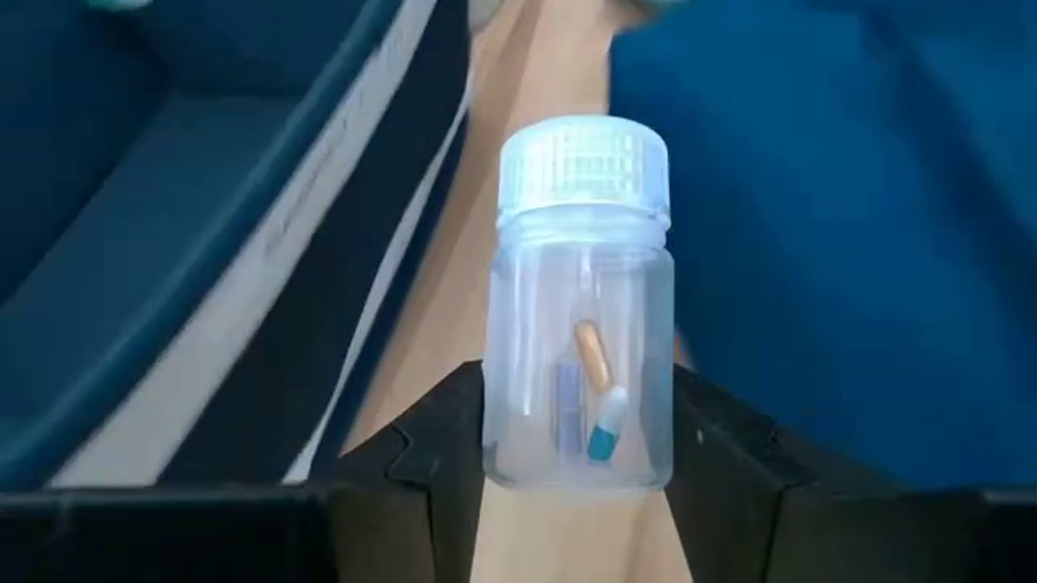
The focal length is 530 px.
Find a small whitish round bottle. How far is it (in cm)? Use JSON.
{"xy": [577, 363], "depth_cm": 8.3}
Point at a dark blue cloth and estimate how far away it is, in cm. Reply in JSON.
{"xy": [840, 110], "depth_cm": 15.3}
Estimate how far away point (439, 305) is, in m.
0.250
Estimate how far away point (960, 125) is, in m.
0.132
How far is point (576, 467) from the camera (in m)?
0.081
